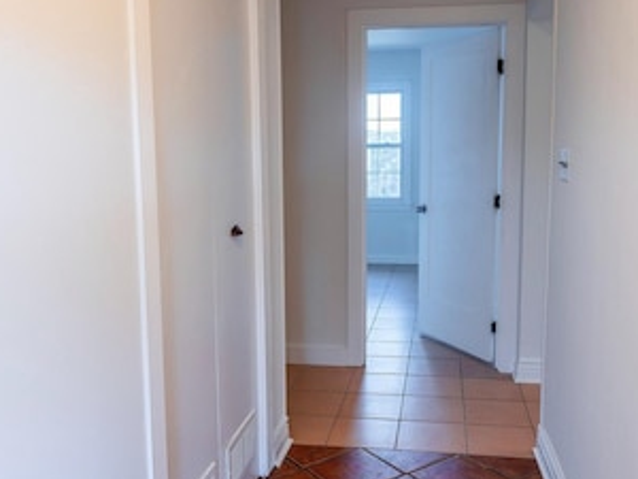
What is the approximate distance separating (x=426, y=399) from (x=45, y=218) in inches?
103

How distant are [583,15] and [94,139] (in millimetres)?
1626

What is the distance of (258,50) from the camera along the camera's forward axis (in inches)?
94.3

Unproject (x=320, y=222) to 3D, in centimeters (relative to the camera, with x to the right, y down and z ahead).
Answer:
(1, -11, 385)

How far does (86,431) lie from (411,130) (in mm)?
5930

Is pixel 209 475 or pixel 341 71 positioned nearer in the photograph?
pixel 209 475

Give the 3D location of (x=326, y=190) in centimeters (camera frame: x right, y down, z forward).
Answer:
(5, -30, 380)

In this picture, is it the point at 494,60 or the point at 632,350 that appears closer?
the point at 632,350

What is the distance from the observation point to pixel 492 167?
12.3 ft

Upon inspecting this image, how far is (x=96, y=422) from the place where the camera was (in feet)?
4.38

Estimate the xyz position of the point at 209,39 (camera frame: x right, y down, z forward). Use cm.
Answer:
(-34, -63, 197)

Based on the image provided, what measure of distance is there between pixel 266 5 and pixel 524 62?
164 centimetres

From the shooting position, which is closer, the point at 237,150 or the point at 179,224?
the point at 179,224

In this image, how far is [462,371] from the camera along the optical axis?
3767mm

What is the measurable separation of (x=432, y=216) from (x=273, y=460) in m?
2.19

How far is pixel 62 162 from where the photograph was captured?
1190mm

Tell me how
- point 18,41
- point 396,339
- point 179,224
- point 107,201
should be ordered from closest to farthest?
point 18,41, point 107,201, point 179,224, point 396,339

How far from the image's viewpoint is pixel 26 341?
3.63 ft

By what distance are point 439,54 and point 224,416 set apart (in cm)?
296

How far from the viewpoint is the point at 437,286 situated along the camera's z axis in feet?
14.2

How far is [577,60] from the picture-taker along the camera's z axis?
214 centimetres

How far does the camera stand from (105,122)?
134 centimetres

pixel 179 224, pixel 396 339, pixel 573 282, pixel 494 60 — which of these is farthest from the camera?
pixel 396 339
